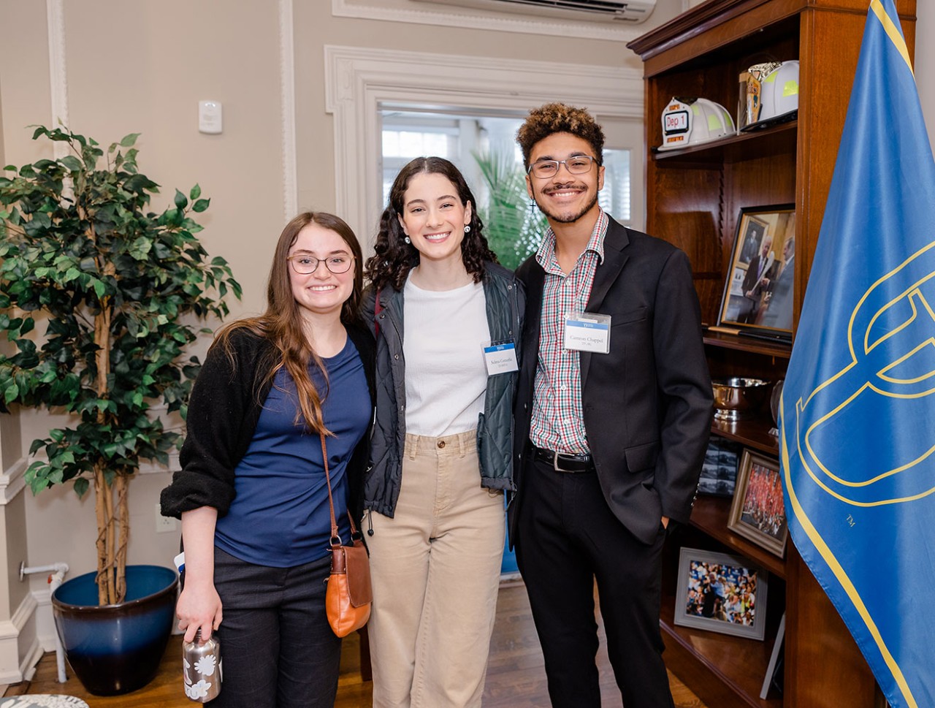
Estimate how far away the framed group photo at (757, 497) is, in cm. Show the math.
Edges: (772, 460), (755, 543)
Physical span ≈ 27.4 cm
Span in the image = √((772 − 755)² + (543 − 460)²) = 85 px
Focal length ≈ 740 px
Depth = focal length × physical span ÷ span in the image = 740 × 27.4 ÷ 85 = 238.5 cm
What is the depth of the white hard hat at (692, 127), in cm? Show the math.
Edges: (661, 131), (733, 120)
Physical span ≈ 24.5 cm
Span in the image = √((733 − 661)² + (131 − 120)²) = 73 px
Depth = focal length × physical span ÷ span in the image = 740 × 24.5 ÷ 73 = 248.4 cm
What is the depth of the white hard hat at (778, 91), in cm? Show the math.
Edges: (782, 62), (779, 117)
Physical span ≈ 15.9 cm
Span in the image = √((782 − 779)² + (117 − 62)²) = 55 px
Depth = focal length × physical span ÷ span in the image = 740 × 15.9 ÷ 55 = 213.9 cm
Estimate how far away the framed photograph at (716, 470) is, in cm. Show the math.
Edges: (726, 439), (714, 496)
Physical span ≈ 21.1 cm
Span in the image = √((726 − 714)² + (496 − 439)²) = 58 px
Depth = focal length × physical span ÷ span in the image = 740 × 21.1 ÷ 58 = 269.2 cm
